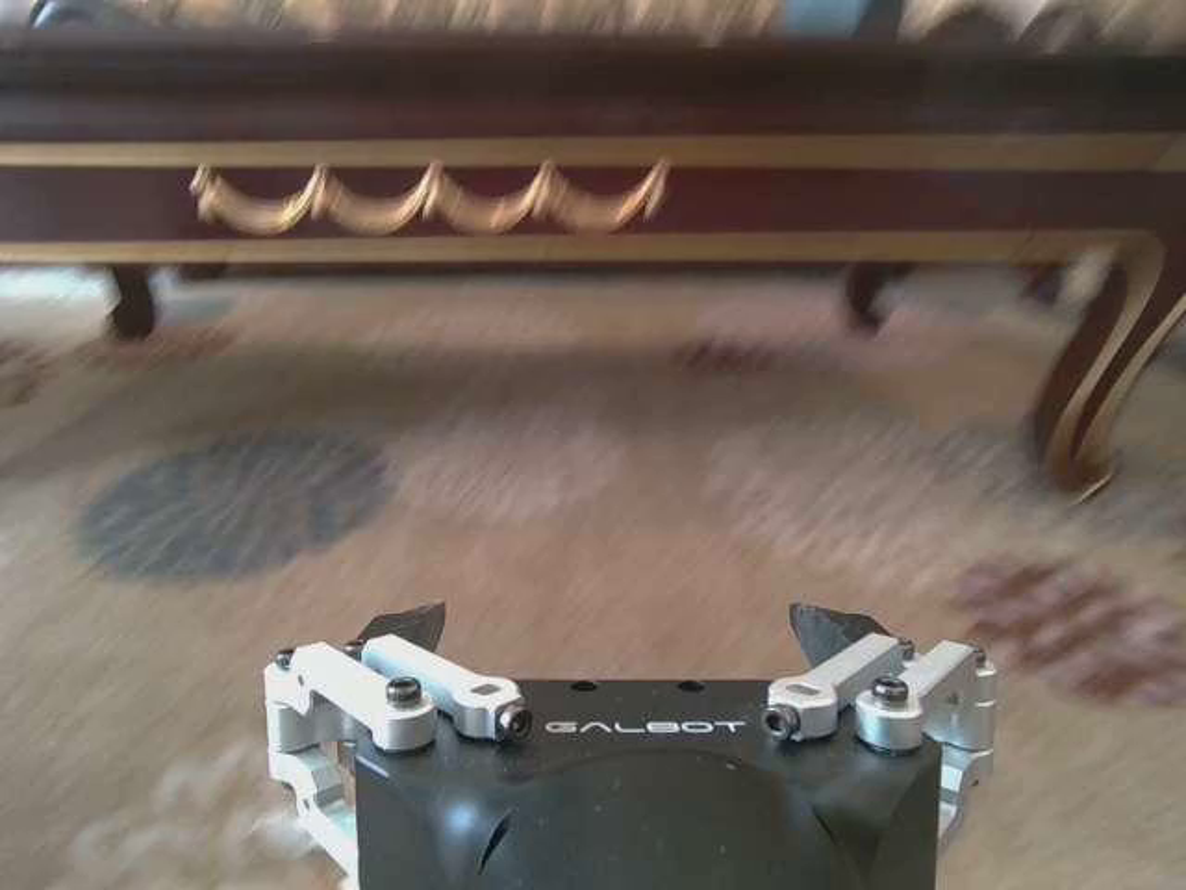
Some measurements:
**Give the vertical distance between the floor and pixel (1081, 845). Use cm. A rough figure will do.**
0

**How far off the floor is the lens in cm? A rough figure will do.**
46

